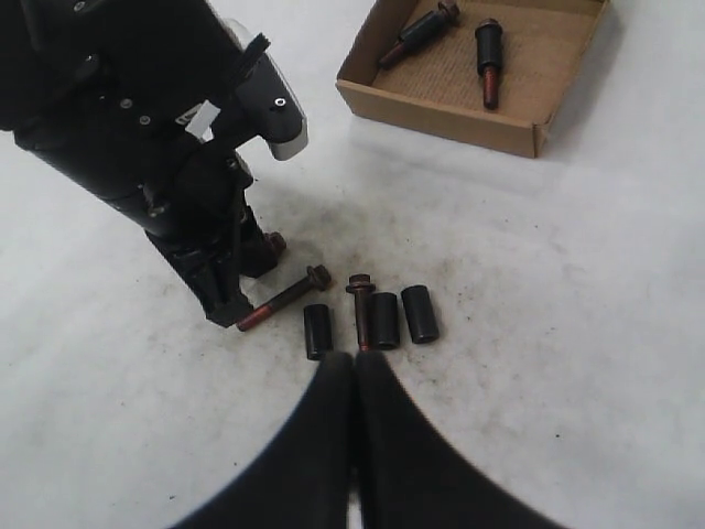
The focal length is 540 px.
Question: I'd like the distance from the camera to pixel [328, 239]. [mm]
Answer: Around 395 millimetres

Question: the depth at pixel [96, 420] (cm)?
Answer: Around 39.3 centimetres

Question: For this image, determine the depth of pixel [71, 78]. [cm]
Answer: Around 22.0 centimetres

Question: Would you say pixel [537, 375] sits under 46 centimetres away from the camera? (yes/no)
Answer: Yes

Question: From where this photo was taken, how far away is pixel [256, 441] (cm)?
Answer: Around 34.9 centimetres

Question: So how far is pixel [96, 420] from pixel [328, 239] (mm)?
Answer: Around 212 millimetres

